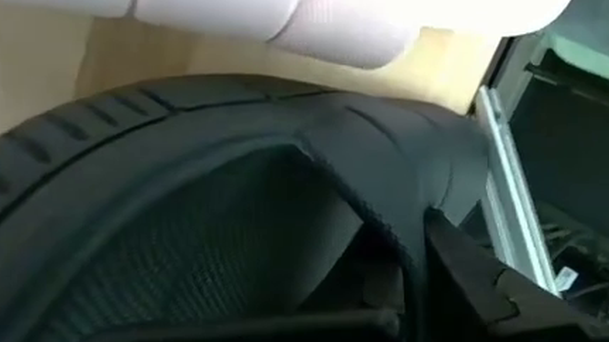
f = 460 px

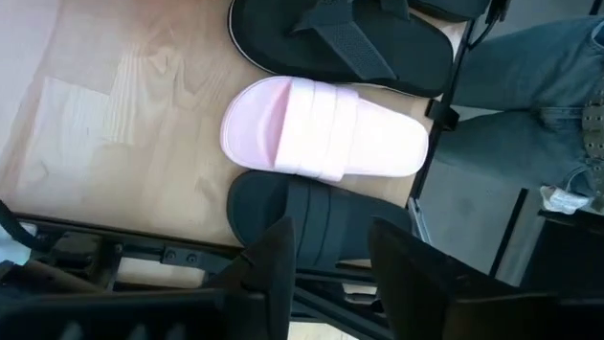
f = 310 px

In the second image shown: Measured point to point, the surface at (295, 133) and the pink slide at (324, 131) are 3.0 centimetres apart.
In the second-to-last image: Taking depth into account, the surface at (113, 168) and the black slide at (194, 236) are 2.6 centimetres apart.
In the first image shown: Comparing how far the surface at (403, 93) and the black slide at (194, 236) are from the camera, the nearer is the black slide at (194, 236).
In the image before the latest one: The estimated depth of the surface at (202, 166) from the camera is 8.5 centimetres.
